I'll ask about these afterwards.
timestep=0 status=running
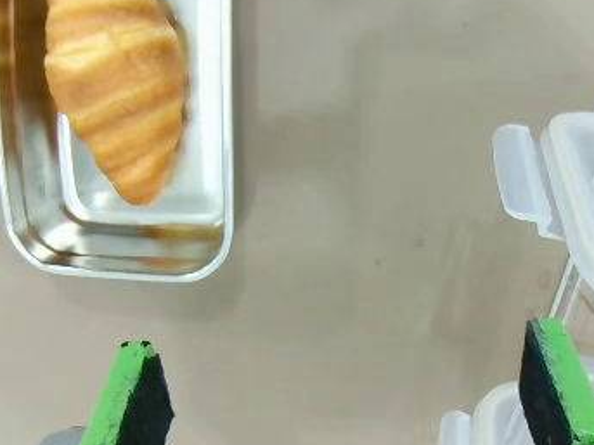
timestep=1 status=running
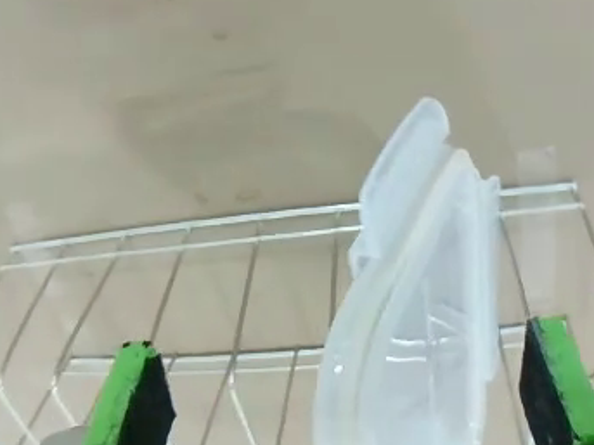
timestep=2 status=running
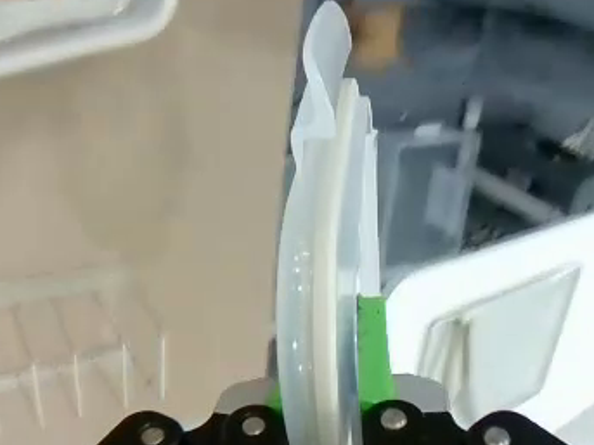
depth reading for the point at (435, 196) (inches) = 79
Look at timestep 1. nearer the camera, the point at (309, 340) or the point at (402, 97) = point at (402, 97)
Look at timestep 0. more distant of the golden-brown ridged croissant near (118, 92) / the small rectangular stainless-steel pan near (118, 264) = small rectangular stainless-steel pan
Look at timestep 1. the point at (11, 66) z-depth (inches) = 11
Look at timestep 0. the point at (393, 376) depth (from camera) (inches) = 15
